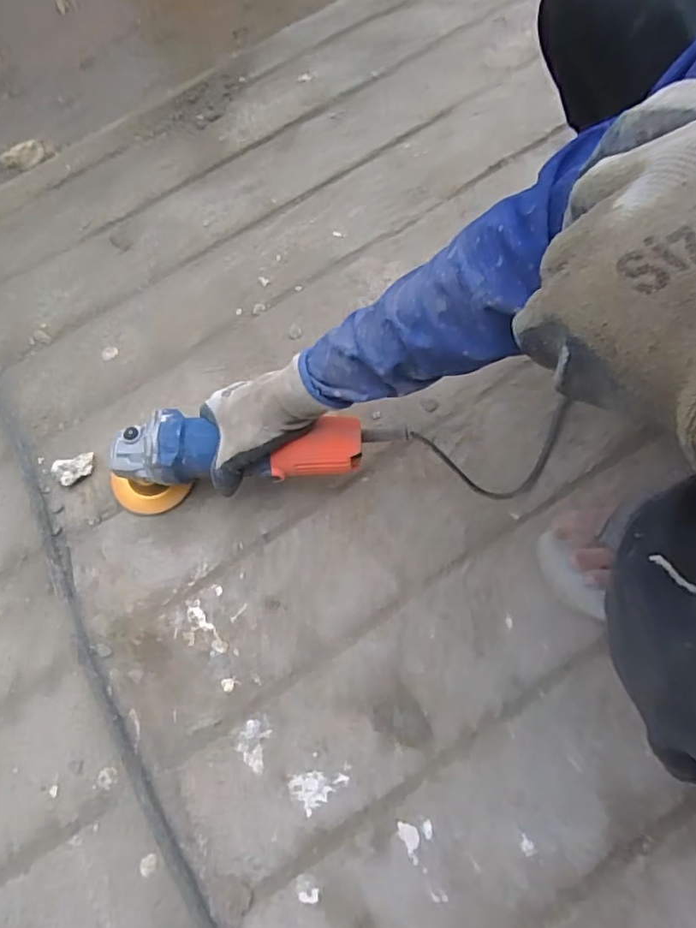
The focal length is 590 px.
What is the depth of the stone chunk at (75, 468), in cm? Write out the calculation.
Endpoints: (50, 475), (94, 463)
Real size ≈ 5.2 cm
Size in the image = √((94 − 50)² + (475 − 463)²) = 46 px
Depth = focal length × real size ÷ size in the image = 590 × 5.2 ÷ 46 = 66.7 cm
